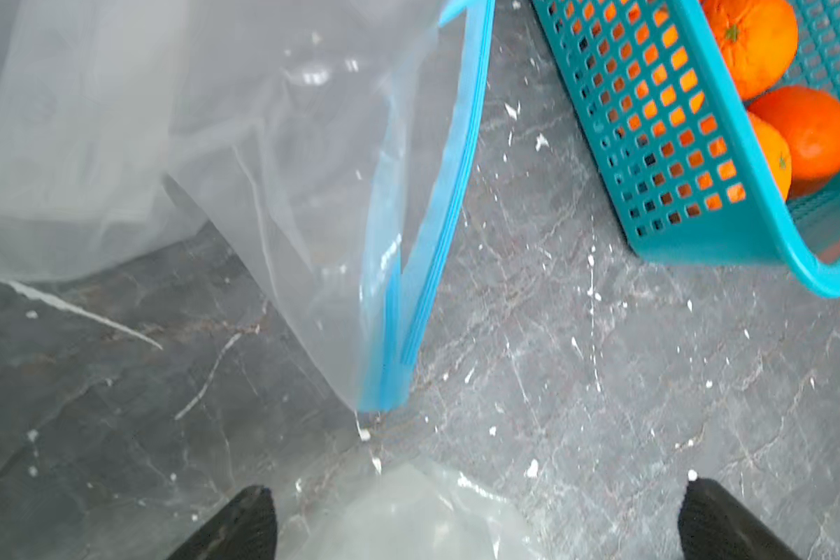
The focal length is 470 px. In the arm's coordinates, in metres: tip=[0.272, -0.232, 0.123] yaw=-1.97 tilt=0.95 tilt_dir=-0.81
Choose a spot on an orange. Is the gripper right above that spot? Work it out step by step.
Orange: pixel (754, 22)
Spot straight below the gripper: (346, 481)
Offset right in the picture: about 0.221 m
Offset up in the picture: about 0.252 m
Picture right, in the arm's axes = (cos(yaw), sin(yaw)) = (cos(-1.97), sin(-1.97)) = (-0.389, -0.921)
Picture up, in the arm's axes = (-sin(yaw), cos(yaw)) = (0.921, -0.389)
Move = offset right * picture right + offset up * picture up = 0.221 * (-0.389, -0.921) + 0.252 * (0.921, -0.389) = (0.146, -0.302) m
Target = tip + move = (0.272, -0.232) + (0.146, -0.302) = (0.418, -0.534) m
Distance to move = sqrt(0.146^2 + (-0.302)^2) = 0.335 m
Lined up (within 0.02 m)? 0.335 >= 0.02, so no
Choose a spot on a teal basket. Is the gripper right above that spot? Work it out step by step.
Teal basket: pixel (684, 170)
Spot straight below the gripper: (346, 481)
Offset right in the picture: about 0.137 m
Offset up in the picture: about 0.131 m
Picture right, in the arm's axes = (cos(yaw), sin(yaw)) = (cos(-1.97), sin(-1.97)) = (-0.389, -0.921)
Picture up, in the arm's axes = (-sin(yaw), cos(yaw)) = (0.921, -0.389)
Move = offset right * picture right + offset up * picture up = 0.137 * (-0.389, -0.921) + 0.131 * (0.921, -0.389) = (0.067, -0.177) m
Target = tip + move = (0.272, -0.232) + (0.067, -0.177) = (0.339, -0.409) m
Distance to move = sqrt(0.067^2 + (-0.177)^2) = 0.189 m
Lined up (within 0.02 m)? 0.189 >= 0.02, so no
